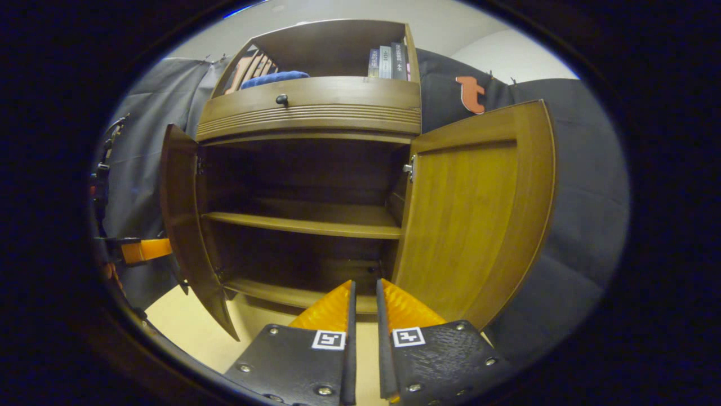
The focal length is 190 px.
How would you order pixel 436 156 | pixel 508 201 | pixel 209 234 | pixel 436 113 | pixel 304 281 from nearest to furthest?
1. pixel 508 201
2. pixel 436 156
3. pixel 209 234
4. pixel 304 281
5. pixel 436 113

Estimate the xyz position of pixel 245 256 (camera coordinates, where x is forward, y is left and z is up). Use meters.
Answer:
(0.554, 0.431, -0.209)

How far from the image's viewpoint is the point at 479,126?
12.6 cm

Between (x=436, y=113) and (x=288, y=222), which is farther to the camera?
(x=436, y=113)

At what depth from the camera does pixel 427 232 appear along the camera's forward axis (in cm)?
25.8

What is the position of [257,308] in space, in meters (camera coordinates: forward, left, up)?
(0.426, 0.334, -0.368)

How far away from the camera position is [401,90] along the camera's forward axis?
0.285 meters

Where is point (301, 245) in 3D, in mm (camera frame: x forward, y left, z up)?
(724, 252, -180)

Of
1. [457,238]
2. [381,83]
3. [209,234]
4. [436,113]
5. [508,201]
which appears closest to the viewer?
[508,201]

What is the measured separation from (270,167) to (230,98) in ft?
1.149

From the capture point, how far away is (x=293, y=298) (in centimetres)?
43.0

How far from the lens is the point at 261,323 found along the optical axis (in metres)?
0.374

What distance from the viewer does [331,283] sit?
21.74 inches

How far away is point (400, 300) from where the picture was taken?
0.341 ft

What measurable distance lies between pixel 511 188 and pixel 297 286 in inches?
23.02

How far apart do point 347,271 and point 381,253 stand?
162mm

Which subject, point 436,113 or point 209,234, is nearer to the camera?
point 209,234

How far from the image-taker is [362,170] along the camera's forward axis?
60.3cm

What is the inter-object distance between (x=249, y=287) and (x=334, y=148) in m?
0.590

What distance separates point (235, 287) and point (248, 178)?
42.7 centimetres

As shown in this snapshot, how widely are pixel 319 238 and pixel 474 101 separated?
3.530ft

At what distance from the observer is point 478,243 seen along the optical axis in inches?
5.48

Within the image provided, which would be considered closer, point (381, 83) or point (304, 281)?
point (381, 83)
